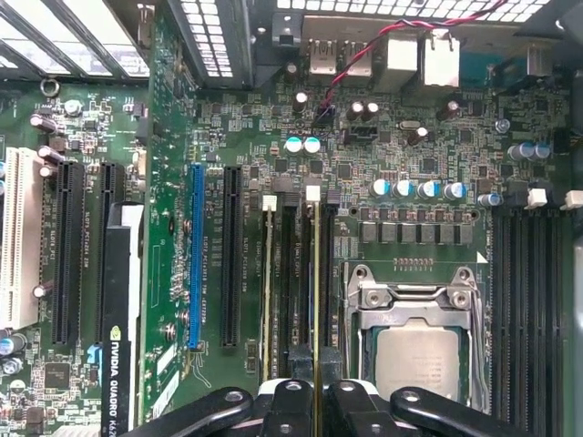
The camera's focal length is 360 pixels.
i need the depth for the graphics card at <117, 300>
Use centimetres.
12 centimetres
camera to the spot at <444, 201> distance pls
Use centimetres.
19 centimetres
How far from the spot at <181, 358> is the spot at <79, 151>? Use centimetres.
12 centimetres
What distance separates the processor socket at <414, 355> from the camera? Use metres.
0.18 metres
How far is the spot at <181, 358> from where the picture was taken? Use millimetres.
162 millimetres
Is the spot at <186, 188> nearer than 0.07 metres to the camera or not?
no
